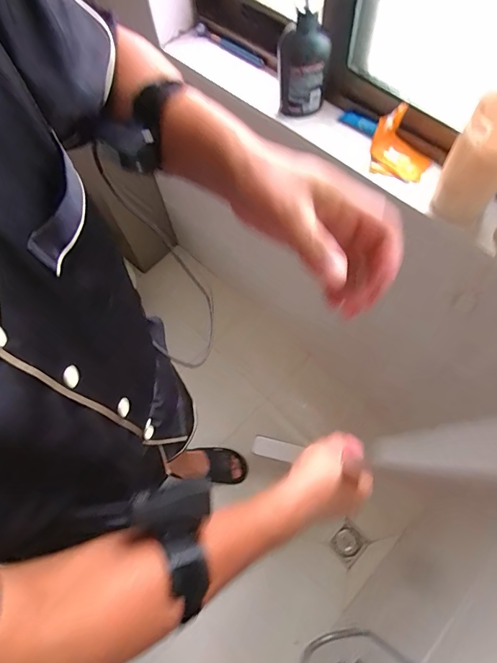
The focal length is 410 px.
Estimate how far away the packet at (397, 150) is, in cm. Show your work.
Edges: (403, 103), (404, 182)
Actual span parallel to the image plane: about 13.4 cm
Apparent span = sqrt((404 - 403)^2 + (182 - 103)^2) = 79 px
Distance = focal length * actual span / apparent span = 410 * 13.4 / 79 = 69.5 cm
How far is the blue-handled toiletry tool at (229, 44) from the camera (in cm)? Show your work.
Edges: (195, 27), (265, 65)
Actual span parallel to the image plane: about 16.3 cm
Apparent span = sqrt((265 - 195)^2 + (65 - 27)^2) = 80 px
Distance = focal length * actual span / apparent span = 410 * 16.3 / 80 = 83.5 cm
